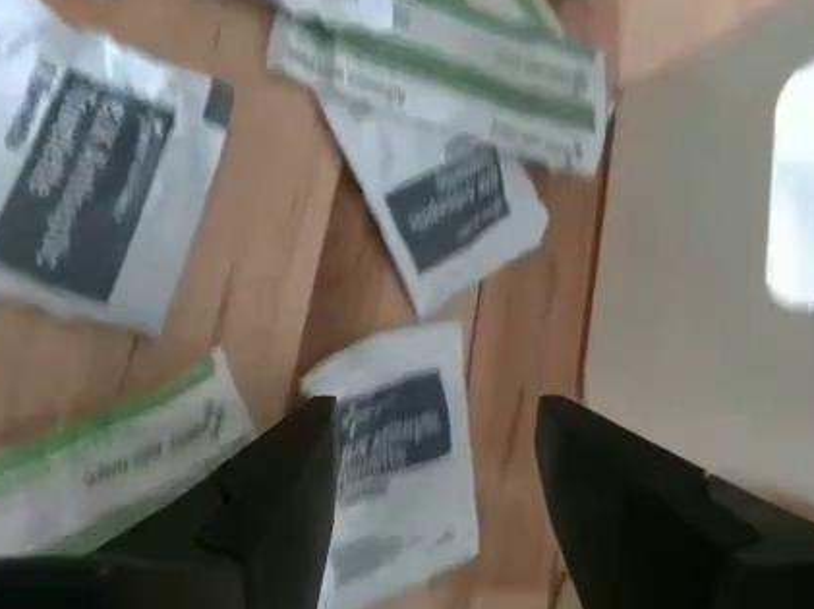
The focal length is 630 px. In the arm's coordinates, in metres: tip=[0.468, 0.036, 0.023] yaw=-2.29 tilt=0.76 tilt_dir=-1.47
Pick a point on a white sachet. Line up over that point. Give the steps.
White sachet: pixel (395, 379)
Spot straight below the gripper: (369, 415)
Offset right in the image ≈ 0.007 m
Offset up in the image ≈ 0.007 m
Image right, in the arm's axes = (cos(yaw), sin(yaw)) = (cos(-2.29), sin(-2.29)) = (-0.659, -0.752)
Image up, in the arm's axes = (-sin(yaw), cos(yaw)) = (0.752, -0.659)
Move = offset right × image right + offset up × image up = 0.007 × (-0.659, -0.752) + 0.007 × (0.752, -0.659) = (0.001, -0.010) m
Target = tip + move = (0.468, 0.036) + (0.001, -0.010) = (0.469, 0.026) m
Length of the move = √(0.001² + (-0.010)²) = 0.010 m
Lined up before the move (within 0.02 m)? 0.010 < 0.02, so yes
